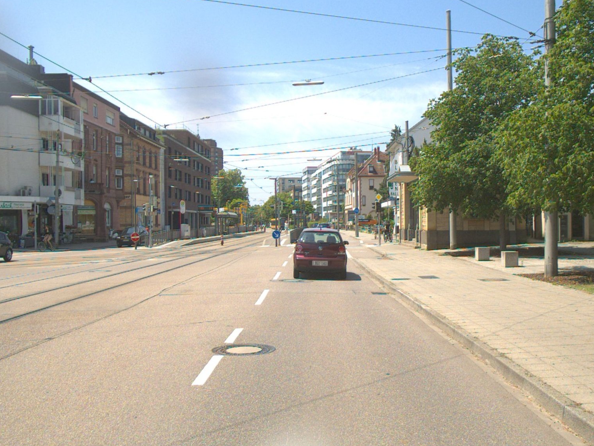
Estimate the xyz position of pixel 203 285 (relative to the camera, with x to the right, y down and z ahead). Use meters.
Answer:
(-2.47, 1.58, 16.92)

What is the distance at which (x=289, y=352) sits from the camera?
7.75 m

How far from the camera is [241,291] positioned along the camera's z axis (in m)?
15.3

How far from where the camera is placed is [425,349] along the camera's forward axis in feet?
26.3

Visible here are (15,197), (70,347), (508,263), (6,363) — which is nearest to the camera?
(6,363)

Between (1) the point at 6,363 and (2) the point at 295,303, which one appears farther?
(2) the point at 295,303

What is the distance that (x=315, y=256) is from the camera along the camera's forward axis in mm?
18228

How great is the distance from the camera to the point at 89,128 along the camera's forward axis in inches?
2539

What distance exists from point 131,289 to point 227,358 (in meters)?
9.69

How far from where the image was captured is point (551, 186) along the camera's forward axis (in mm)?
15706

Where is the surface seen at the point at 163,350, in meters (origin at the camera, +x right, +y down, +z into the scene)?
(-1.68, 1.53, 8.06)

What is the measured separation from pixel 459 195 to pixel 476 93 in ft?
14.9

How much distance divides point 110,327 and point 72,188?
4781 cm

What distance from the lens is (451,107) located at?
2911cm

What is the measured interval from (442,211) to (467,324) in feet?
67.9

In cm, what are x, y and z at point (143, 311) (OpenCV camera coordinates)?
(-290, 159, 1211)

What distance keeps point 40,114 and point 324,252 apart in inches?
1663

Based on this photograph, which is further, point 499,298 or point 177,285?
point 177,285

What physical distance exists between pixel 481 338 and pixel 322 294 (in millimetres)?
6711

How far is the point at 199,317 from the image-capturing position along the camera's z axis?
11.0 m

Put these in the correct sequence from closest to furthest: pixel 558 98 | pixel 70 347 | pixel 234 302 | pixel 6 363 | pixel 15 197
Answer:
pixel 6 363 < pixel 70 347 < pixel 234 302 < pixel 558 98 < pixel 15 197

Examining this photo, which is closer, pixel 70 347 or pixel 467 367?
pixel 467 367

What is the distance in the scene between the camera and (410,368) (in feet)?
22.7
